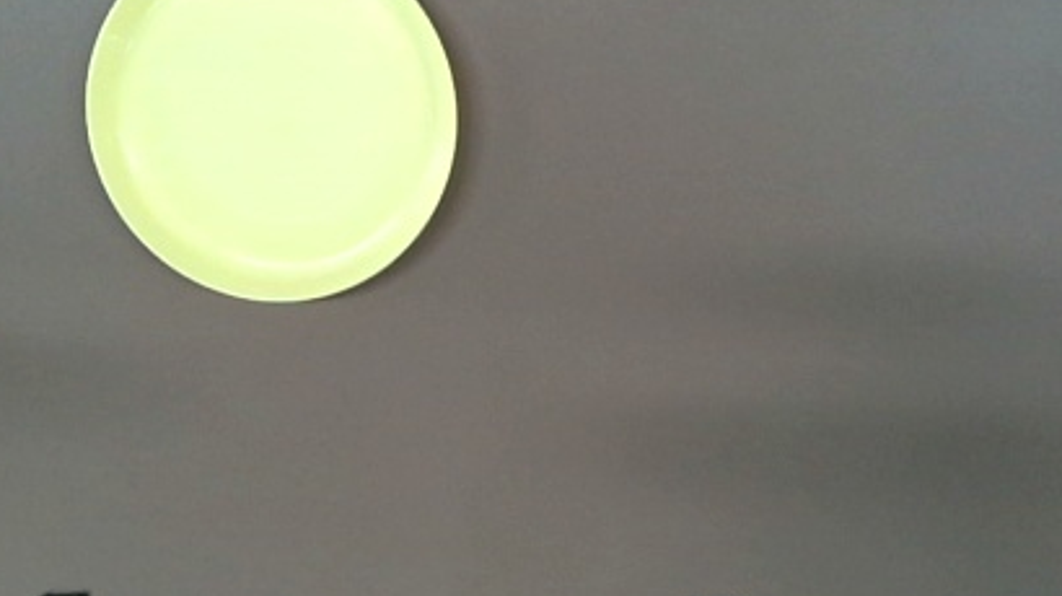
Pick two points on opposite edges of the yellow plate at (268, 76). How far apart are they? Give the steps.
Actual span ≈ 18.5 cm
Edge pixels: (86, 112), (454, 112)
Span in the image = 454 - 86 = 368 px
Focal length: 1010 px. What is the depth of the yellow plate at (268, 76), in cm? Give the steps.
Depth = focal length × actual span / span in the image = 1010 × 18.5 / 368 = 50.8 cm
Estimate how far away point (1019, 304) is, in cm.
50.5
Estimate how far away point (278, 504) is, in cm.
55.6
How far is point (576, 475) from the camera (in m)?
0.541
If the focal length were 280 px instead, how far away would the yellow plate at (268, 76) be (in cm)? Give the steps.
Depth = focal length × actual span / span in the image = 280 × 18.5 / 368 = 14.1 cm
